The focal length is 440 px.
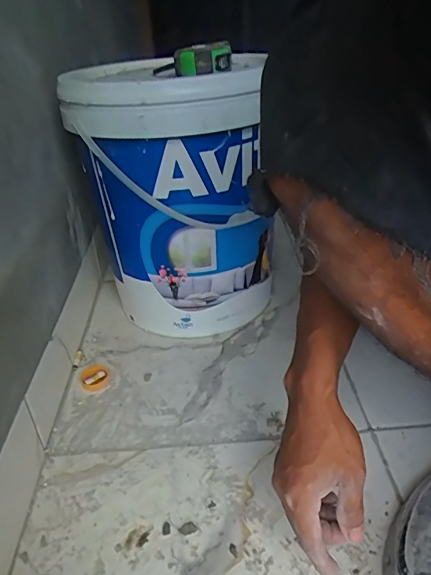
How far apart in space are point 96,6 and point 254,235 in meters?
0.648

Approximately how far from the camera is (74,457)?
1.712 feet

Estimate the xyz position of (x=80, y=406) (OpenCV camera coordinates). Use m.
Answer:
(-0.181, 0.159, 0.593)

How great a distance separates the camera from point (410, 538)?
0.377 m

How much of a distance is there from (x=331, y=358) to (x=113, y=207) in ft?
1.195

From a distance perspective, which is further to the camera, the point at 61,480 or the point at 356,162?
the point at 61,480

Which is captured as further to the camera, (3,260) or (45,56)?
(45,56)

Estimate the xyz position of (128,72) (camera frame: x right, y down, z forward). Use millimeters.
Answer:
(-138, -341, 702)

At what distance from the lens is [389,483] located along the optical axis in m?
0.466

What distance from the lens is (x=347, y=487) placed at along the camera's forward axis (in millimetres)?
356

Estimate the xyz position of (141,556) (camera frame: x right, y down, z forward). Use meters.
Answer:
(-0.071, 0.255, 0.420)

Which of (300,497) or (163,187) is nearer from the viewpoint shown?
(300,497)

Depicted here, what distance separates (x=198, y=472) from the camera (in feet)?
1.616

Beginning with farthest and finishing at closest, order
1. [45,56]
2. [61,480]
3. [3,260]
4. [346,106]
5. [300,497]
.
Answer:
[45,56] > [61,480] > [3,260] > [300,497] > [346,106]

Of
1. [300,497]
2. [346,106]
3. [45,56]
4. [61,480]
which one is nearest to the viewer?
[346,106]

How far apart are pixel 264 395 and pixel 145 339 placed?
0.217m

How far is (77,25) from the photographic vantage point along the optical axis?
2.474ft

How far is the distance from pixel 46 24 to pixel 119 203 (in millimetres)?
261

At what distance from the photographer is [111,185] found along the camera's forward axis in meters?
0.583

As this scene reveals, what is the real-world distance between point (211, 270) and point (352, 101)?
43.8 centimetres

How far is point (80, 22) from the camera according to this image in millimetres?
777

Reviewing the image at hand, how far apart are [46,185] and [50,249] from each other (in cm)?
8.9

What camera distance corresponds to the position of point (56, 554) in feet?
1.398
